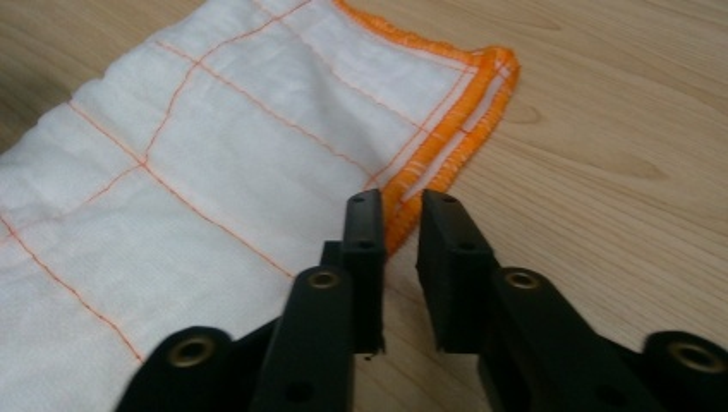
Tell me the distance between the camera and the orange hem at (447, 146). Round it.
15 cm

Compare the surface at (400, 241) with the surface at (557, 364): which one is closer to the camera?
The surface at (557, 364)

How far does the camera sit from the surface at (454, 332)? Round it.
8 cm

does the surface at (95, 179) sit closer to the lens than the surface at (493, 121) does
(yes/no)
Yes

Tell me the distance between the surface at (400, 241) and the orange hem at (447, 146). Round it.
5 cm

